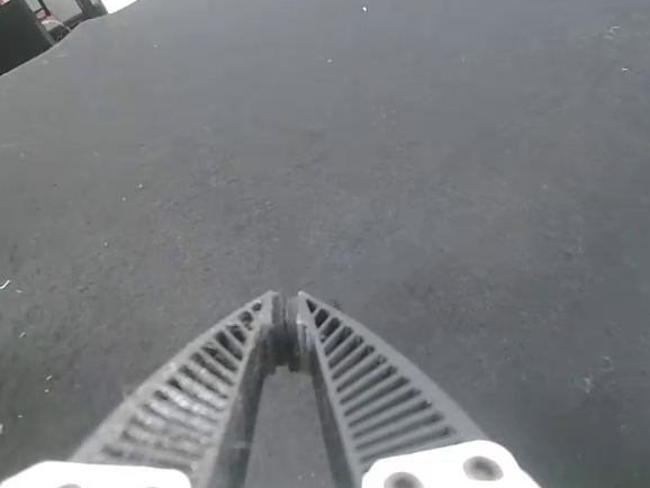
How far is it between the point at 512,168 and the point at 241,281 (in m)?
0.13

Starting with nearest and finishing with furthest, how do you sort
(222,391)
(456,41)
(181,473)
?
(181,473), (222,391), (456,41)

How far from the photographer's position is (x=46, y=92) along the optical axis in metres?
0.37

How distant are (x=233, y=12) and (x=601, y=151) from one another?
0.27 meters

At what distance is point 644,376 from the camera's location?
162mm

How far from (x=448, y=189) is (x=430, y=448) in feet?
0.52

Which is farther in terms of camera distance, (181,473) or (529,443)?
(529,443)

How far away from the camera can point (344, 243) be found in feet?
0.74

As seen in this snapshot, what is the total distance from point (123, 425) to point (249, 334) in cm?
3.6

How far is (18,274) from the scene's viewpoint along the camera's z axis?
27.3 cm

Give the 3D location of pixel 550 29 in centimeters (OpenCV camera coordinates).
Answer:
(12.0, -11.4, 26.7)

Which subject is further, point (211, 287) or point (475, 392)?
point (211, 287)

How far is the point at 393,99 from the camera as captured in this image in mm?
271

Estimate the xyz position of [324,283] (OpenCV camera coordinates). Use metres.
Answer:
(0.000, 0.017, 0.217)

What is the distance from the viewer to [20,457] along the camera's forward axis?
0.694 ft

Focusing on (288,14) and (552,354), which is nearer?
(552,354)

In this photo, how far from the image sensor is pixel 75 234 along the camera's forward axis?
0.28 metres

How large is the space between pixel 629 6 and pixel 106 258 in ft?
0.99

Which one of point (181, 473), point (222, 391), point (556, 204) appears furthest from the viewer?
point (556, 204)

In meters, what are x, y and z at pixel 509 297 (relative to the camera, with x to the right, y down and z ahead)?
(0.070, 0.020, 0.190)

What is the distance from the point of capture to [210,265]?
24.1 centimetres

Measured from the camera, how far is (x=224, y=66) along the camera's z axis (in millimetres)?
331

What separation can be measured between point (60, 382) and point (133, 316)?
40 millimetres
